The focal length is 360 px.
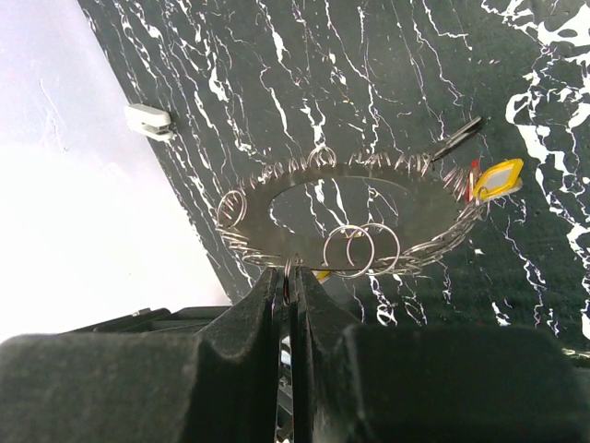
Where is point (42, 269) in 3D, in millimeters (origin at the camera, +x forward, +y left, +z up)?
(569, 401, -71)

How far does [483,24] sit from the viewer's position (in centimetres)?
24.4

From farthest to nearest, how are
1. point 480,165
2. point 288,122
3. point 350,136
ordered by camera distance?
1. point 288,122
2. point 350,136
3. point 480,165

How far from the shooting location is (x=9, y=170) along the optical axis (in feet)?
1.798

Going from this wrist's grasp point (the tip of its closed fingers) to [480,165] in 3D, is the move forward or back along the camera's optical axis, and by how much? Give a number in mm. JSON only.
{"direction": "forward", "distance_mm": 136}

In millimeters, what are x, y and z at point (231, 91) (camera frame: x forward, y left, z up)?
(446, 79, 164)

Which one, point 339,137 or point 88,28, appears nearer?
point 339,137

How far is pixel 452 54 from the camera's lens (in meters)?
0.265

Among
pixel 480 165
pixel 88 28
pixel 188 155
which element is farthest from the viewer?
pixel 88 28

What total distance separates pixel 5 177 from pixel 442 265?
62.4cm

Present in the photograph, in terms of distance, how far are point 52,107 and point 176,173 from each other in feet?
0.723

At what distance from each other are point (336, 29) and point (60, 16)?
0.544 meters

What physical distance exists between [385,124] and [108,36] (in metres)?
0.521

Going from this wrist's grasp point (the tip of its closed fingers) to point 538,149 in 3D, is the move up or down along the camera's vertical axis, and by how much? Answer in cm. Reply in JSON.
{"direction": "up", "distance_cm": 7.0}

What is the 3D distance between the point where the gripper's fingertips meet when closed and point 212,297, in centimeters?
63.6

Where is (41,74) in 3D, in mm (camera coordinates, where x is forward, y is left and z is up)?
(580, 411, 244)

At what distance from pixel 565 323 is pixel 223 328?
1.055ft

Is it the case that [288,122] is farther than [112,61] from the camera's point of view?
No

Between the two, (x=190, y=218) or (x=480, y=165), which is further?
(x=190, y=218)

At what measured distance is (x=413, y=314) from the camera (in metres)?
0.403

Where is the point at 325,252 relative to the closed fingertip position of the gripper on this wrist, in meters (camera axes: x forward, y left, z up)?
(0.020, -0.022, 0.004)

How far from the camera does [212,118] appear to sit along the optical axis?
49.8 centimetres

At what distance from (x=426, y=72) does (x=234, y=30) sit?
0.748 ft

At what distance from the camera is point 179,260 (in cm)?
70.9

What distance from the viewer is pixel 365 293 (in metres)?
0.441

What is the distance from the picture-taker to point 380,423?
3.5 centimetres

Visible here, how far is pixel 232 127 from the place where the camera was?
18.73 inches
